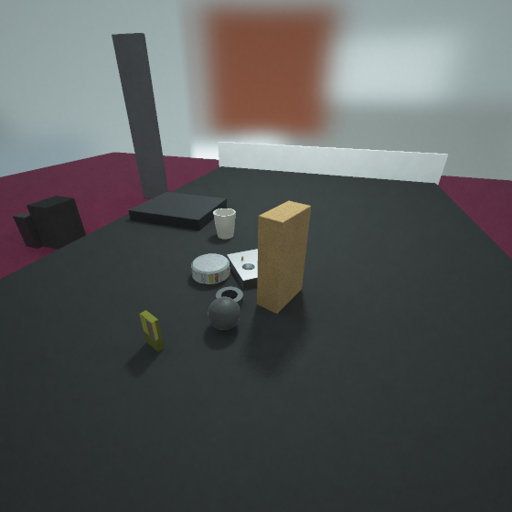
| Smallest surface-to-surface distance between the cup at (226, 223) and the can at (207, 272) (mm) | 140 |
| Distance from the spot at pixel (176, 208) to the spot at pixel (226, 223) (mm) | 233 |
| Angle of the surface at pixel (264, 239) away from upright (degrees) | 0 |
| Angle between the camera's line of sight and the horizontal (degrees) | 30 |
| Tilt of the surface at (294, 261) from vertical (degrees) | 0 |
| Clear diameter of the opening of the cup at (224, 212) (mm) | 57 |
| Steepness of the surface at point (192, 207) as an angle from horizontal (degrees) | 0 |
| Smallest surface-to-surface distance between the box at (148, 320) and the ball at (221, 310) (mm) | 78 |
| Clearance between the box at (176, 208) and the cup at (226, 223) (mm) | 60 |
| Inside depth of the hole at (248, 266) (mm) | 13 |
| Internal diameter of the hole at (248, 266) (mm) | 29 |
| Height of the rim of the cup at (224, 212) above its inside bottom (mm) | 66 |
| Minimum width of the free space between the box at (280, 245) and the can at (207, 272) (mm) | 102 |
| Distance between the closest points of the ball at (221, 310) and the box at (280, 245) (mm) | 54 |
